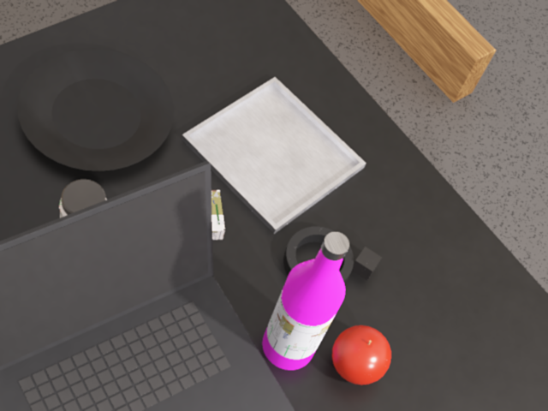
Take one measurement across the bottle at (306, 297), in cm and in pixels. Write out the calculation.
Real size ≈ 7.2 cm
Endpoints: (284, 287), (335, 312)
Size in the image = sqrt((335 - 284)^2 + (312 - 287)^2) = 57 px
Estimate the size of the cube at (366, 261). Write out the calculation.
Real size ≈ 4.0 cm
Endpoints: (359, 274), (373, 252)
Size in the image = sqrt((373 - 359)^2 + (274 - 252)^2) = 26 px
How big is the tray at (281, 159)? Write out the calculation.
Real size ≈ 22.2 cm
Endpoints: (229, 106), (320, 199)
Size in the image = sqrt((320 - 229)^2 + (199 - 106)^2) = 130 px
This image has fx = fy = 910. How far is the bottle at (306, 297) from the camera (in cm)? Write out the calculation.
Depth = focal length * real size / size in the image = 910 * 7.2 / 57 = 114.9 cm
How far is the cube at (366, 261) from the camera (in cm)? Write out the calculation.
Depth = focal length * real size / size in the image = 910 * 4.0 / 26 = 140.0 cm
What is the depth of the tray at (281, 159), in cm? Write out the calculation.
Depth = focal length * real size / size in the image = 910 * 22.2 / 130 = 155.4 cm
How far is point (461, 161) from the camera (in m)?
2.627
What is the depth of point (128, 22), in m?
1.585
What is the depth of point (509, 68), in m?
2.859
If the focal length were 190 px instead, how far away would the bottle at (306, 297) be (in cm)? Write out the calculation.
Depth = focal length * real size / size in the image = 190 * 7.2 / 57 = 24.0 cm
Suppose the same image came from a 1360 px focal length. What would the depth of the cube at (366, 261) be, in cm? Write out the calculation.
Depth = focal length * real size / size in the image = 1360 * 4.0 / 26 = 209.2 cm
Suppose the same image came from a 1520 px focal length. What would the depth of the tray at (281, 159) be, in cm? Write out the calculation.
Depth = focal length * real size / size in the image = 1520 * 22.2 / 130 = 259.6 cm
